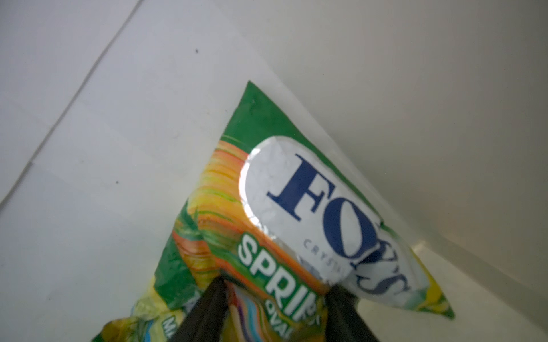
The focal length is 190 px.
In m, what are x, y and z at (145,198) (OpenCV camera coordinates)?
(-0.055, 0.009, 0.085)

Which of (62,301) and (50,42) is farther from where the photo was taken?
(62,301)

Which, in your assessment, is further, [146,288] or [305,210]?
[146,288]

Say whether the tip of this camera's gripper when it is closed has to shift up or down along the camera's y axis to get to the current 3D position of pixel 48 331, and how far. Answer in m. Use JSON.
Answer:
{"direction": "down", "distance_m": 0.020}

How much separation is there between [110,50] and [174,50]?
2.1cm

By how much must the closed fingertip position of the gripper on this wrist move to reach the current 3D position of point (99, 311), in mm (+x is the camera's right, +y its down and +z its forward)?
(-83, 12, 1)

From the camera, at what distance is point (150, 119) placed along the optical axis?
0.077m

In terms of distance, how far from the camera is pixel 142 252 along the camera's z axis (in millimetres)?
92

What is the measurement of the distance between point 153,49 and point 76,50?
24 mm

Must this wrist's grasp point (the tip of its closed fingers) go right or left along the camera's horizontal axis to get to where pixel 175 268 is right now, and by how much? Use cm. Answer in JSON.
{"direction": "left", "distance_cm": 4.1}

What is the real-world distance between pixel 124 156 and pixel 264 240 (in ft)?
0.215

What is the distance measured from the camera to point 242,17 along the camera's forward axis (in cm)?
7.3

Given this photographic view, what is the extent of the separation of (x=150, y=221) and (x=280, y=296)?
0.066m

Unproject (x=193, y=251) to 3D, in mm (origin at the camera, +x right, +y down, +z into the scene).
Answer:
(-31, 29, 80)

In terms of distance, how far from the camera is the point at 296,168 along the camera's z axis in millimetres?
67

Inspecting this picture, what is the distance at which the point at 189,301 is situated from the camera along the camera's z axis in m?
0.089

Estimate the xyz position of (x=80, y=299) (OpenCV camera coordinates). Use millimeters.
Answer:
(-89, 54, 90)

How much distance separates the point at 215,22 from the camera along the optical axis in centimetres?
7.3

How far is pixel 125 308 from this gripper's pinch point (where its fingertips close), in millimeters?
73

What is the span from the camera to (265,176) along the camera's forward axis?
0.068 meters

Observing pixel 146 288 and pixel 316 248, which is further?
pixel 146 288

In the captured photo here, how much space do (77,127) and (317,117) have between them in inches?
3.80

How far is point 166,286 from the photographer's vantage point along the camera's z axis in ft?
0.288

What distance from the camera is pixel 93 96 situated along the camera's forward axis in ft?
0.234

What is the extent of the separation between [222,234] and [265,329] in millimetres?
35
